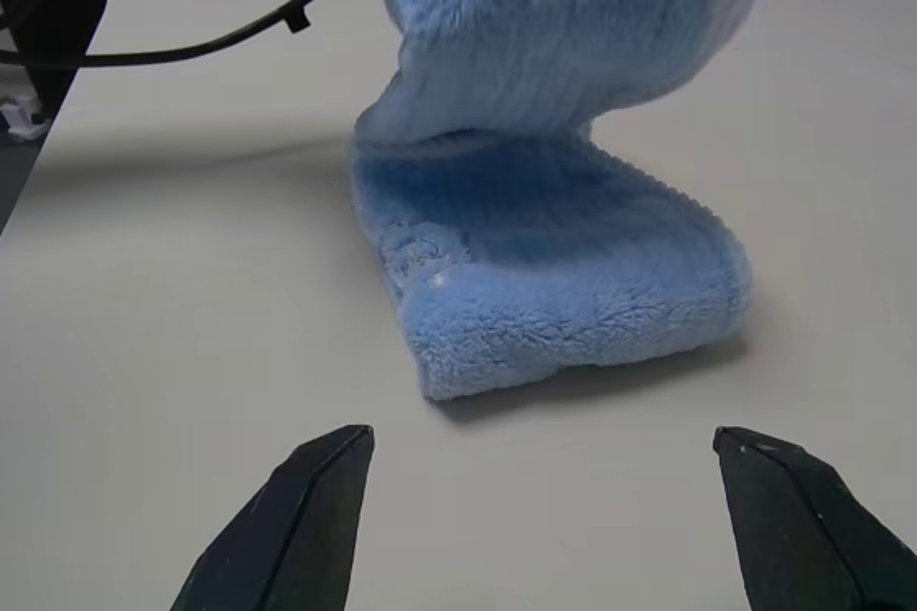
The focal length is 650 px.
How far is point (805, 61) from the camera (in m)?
0.51
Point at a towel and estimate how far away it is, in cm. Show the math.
Pixel: (549, 229)
Endpoints: (356, 200), (695, 200)
Size in pixels = 695 - 356 = 339 px
Actual size ~ 12.6 cm
Distance = focal length * actual size / size in pixels = 650 * 12.6 / 339 = 24.2 cm
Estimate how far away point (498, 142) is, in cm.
26.0
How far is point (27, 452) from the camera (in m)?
0.19
